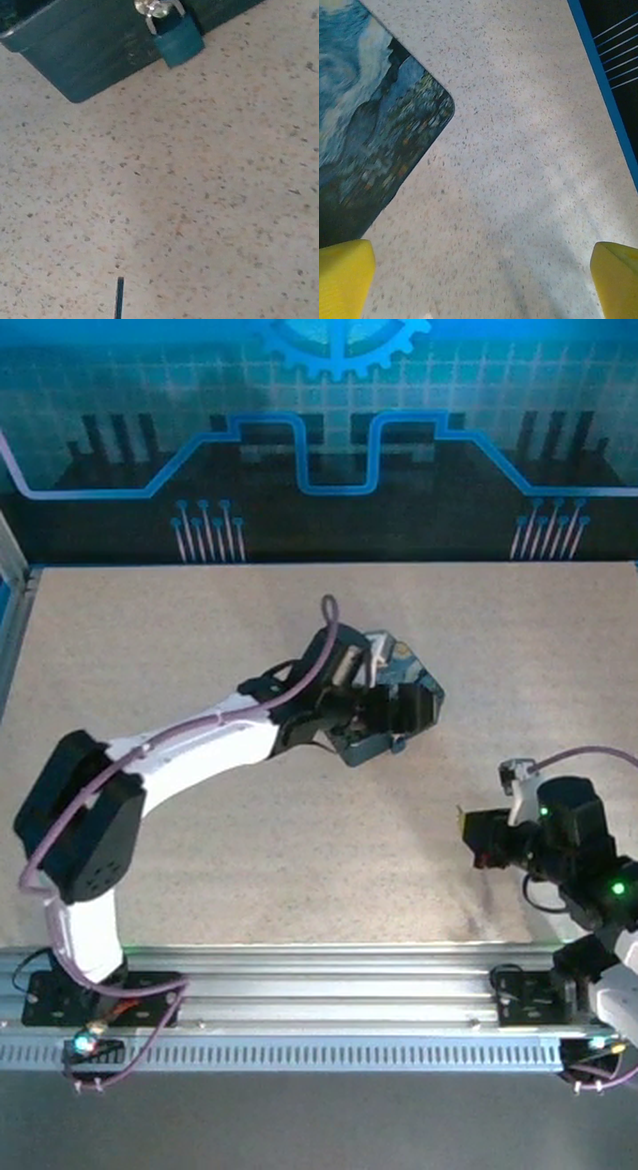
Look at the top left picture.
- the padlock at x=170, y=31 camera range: 9.1 inches
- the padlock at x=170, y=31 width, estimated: 1.0 inches
